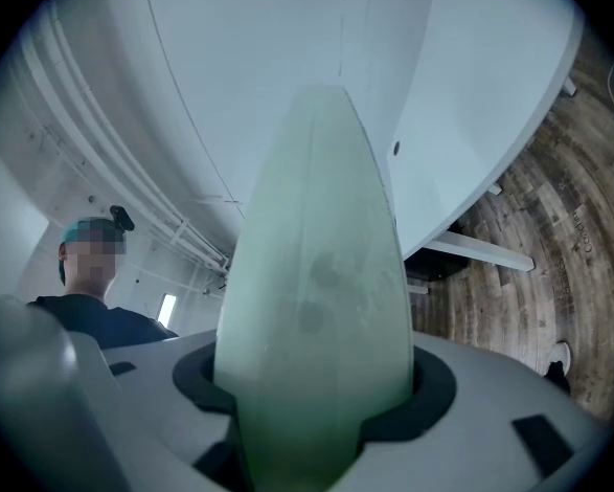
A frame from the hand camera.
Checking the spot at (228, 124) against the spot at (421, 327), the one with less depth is the spot at (228, 124).
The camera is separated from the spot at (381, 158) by 91.8 centimetres.
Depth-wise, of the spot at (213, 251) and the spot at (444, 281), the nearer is the spot at (444, 281).
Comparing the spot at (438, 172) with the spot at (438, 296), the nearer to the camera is the spot at (438, 172).
